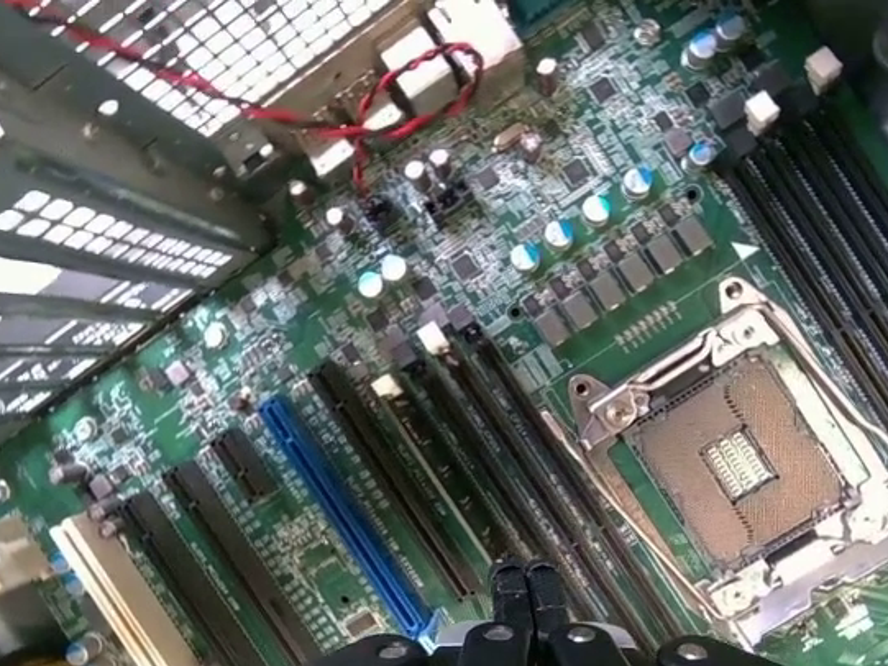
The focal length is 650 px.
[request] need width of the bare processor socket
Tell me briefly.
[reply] 0.08 meters wide.
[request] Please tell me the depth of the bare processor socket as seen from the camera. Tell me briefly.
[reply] Approximately 0.21 meters.
